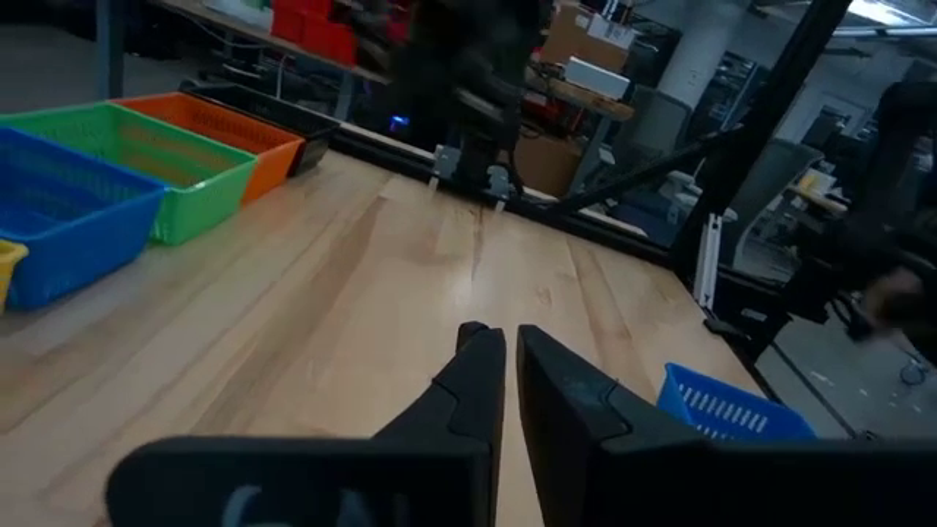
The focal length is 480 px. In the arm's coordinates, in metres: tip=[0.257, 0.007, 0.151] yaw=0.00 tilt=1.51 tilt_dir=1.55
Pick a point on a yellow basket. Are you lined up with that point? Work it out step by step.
Yellow basket: at (15, 251)
Where the gripper would land if lowered vertically: below the image
Error right in the image ~ -0.228 m
Error up in the image ~ 0.136 m
Image right, in the arm's axes = (cos(yaw), sin(yaw)) = (cos(0.00), sin(0.00)) = (1.000, 0.000)
Image up, in the arm's axes = (-sin(yaw), cos(yaw)) = (0.000, 1.000)
Move = error right * image right + error up * image up = -0.228 * (1.000, 0.000) + 0.136 * (0.000, 1.000) = (-0.228, 0.136) m
New position = tip + move = (0.257, 0.007) + (-0.228, 0.136) = (0.029, 0.143) m
Length of the move = sqrt((-0.228)**2 + 0.136**2) = 0.265 m
Lined up (within 0.02 m)? 0.265 >= 0.02, so no
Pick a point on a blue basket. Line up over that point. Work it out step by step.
Blue basket: at (60, 185)
Where the gripper would land if lowered vertically: below the image
Error right in the image ~ -0.299 m
Error up in the image ~ 0.256 m
Image right, in the arm's axes = (cos(yaw), sin(yaw)) = (cos(0.00), sin(0.00)) = (1.000, 0.000)
Image up, in the arm's axes = (-sin(yaw), cos(yaw)) = (0.000, 1.000)
Move = error right * image right + error up * image up = -0.299 * (1.000, 0.000) + 0.256 * (0.000, 1.000) = (-0.299, 0.256) m
New position = tip + move = (0.257, 0.007) + (-0.299, 0.256) = (-0.042, 0.263) m
Length of the move = sqrt((-0.299)**2 + 0.256**2) = 0.394 m
Lined up already (within 0.02 m)? 0.394 >= 0.02, so no
